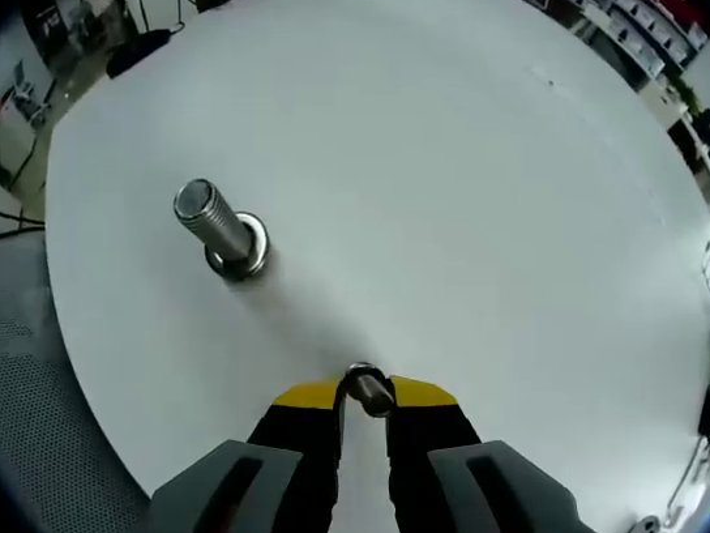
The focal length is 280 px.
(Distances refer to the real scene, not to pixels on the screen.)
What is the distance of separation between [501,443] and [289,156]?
0.188 metres

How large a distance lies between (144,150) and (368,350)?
0.780ft

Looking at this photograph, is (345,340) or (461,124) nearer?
(345,340)

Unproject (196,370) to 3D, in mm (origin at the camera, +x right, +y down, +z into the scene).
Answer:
(-90, 60, 130)

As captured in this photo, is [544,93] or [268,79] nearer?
[268,79]

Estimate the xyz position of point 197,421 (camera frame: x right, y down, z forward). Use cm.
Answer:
(-9.0, 9.0, 12.2)

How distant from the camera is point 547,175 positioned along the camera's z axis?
187mm

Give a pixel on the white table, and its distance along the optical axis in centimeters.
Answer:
(463, 154), 18.3 centimeters

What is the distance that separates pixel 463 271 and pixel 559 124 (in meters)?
0.234

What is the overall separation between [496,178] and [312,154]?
13.5 centimetres

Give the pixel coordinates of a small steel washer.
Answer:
[363, 384]

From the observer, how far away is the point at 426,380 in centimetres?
13.8

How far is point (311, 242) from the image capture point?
0.510 feet

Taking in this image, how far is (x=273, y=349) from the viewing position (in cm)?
13.8

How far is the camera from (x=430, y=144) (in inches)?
7.19

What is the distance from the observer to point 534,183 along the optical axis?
0.597 feet

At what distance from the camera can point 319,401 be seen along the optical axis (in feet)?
0.283

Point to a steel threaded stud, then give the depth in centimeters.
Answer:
[209, 224], 9.3 centimeters

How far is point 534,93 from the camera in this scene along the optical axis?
0.226 metres
